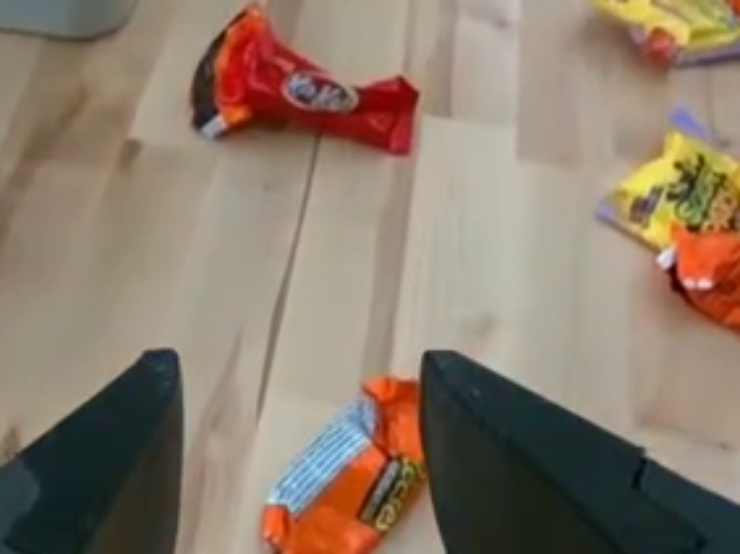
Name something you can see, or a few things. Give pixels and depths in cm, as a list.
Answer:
- orange candy packet [349,482]: 28.0 cm

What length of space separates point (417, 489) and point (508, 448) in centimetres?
21.2

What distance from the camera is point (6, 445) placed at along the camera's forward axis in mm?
283

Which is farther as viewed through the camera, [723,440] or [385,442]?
[723,440]

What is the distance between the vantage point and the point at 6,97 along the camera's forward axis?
1.238 ft

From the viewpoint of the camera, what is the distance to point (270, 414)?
0.305 metres

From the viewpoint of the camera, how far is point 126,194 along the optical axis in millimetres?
353

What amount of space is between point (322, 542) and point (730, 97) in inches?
11.64

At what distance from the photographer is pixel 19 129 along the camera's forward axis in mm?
367

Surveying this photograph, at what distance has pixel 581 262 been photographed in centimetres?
36.2

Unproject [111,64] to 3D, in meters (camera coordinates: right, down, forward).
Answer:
(-0.127, -0.105, 0.398)

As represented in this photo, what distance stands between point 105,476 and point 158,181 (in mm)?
304

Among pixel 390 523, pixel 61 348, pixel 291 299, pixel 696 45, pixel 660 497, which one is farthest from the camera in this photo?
pixel 696 45

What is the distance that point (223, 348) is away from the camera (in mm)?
317

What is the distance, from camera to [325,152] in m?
0.381

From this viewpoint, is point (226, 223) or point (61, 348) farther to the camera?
point (226, 223)

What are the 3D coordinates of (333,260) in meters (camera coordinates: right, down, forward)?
(-0.016, -0.007, 0.347)

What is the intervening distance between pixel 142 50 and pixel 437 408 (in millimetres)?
351
